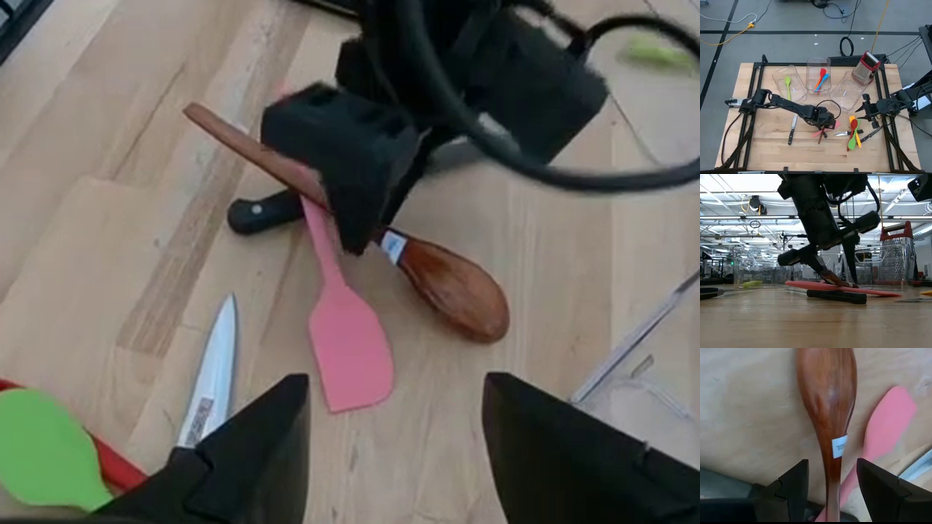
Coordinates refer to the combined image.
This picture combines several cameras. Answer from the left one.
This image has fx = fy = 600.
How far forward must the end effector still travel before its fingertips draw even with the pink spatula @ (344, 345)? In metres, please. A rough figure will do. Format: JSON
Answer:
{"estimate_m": 0.19}
